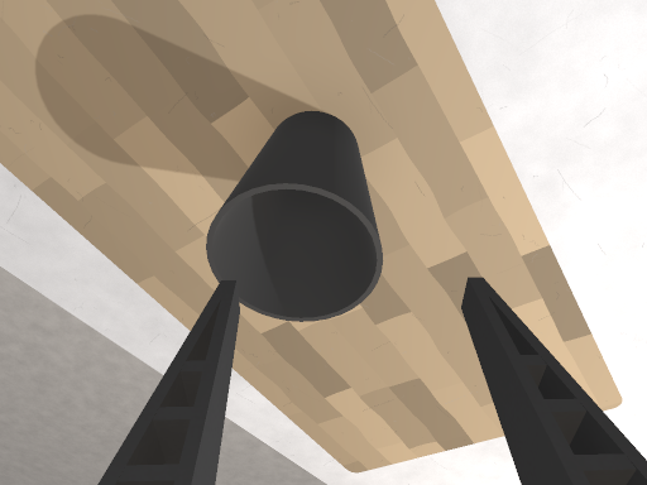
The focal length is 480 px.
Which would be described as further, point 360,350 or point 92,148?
point 360,350

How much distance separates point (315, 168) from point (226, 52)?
11.6 cm

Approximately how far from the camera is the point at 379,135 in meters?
0.32

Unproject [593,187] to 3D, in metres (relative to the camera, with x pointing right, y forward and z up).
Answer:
(0.187, 0.334, 0.038)

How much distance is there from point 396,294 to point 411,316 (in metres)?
0.03

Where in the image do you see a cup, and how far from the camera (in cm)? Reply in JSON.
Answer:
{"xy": [297, 229], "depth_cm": 31.5}

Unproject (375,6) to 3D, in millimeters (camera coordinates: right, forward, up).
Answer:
(30, 273, 133)

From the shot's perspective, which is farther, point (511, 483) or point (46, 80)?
point (511, 483)

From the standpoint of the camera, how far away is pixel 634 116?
0.991 ft

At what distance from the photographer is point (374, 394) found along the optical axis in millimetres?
491

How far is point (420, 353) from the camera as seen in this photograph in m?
0.45

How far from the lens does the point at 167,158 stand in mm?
342

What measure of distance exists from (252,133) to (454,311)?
8.86 inches

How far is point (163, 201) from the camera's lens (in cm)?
36.4

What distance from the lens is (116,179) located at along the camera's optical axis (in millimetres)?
356

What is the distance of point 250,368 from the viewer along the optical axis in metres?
0.48

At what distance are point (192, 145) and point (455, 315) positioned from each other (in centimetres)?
25.5

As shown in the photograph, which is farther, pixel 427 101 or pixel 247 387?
pixel 247 387
